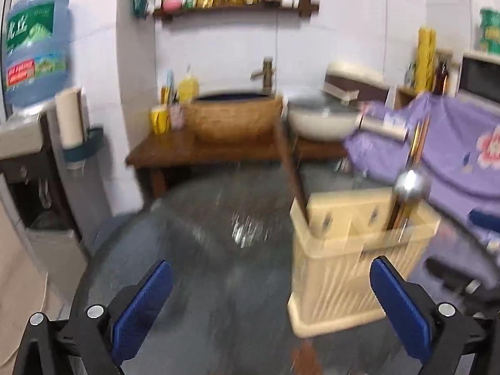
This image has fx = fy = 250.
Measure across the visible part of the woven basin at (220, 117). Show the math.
Actual size ≈ 34.5 cm
Edges: (185, 117), (280, 116)
Apparent size = sqrt((280 - 185)^2 + (117 - 116)^2) = 95 px
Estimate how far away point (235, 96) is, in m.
1.037
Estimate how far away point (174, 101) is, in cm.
100.6
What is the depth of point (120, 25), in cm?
60.2
